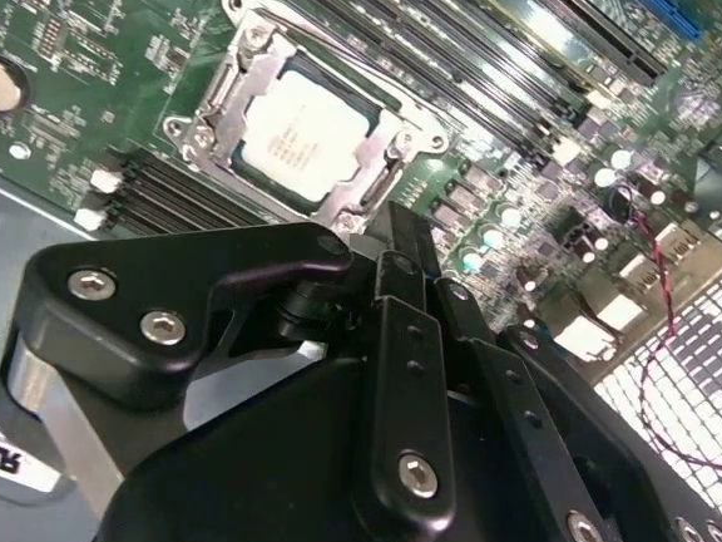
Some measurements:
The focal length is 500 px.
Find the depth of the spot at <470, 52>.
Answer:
7.4 in.
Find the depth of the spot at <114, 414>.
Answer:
2.7 in.
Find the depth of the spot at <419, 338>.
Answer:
3.6 in.
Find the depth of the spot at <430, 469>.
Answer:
2.6 in.
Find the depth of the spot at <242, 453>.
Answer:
2.5 in.
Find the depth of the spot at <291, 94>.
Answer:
7.6 in.
